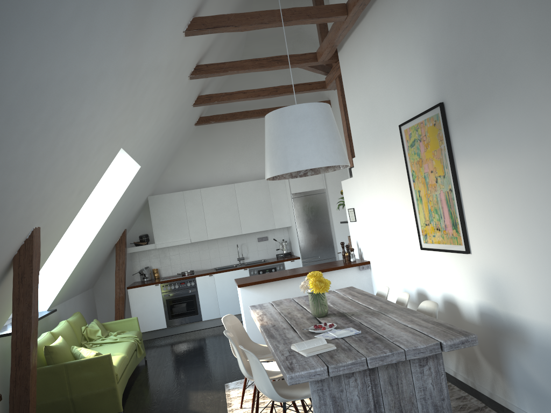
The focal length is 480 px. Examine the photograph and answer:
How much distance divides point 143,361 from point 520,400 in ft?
15.7

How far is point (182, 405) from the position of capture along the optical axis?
4.58 m

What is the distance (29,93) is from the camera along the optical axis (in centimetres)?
252

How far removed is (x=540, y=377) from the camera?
3.05m

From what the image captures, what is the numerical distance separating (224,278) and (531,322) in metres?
5.58

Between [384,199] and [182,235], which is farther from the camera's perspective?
[182,235]

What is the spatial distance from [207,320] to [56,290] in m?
2.71

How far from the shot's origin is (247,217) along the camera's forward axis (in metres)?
8.41

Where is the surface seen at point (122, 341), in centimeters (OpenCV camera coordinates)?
(-188, 167, 588)

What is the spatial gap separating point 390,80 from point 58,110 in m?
2.99

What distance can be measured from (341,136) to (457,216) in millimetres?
4890

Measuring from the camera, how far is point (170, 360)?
20.7 feet

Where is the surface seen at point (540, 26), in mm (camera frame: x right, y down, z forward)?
(1438, -979, 2589)

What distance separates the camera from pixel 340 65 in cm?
592

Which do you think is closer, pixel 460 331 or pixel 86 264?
pixel 460 331

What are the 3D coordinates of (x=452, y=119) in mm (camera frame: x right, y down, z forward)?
(1335, -656, 3603)

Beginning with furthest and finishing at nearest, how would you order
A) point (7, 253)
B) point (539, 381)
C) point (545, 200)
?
point (7, 253), point (539, 381), point (545, 200)

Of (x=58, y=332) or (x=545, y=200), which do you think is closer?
(x=545, y=200)

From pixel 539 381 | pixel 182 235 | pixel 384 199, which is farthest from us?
pixel 182 235

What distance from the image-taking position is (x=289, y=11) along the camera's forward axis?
4617 millimetres

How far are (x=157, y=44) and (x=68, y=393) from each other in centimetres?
329

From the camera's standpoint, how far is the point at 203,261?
872cm

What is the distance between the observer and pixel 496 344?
3492mm
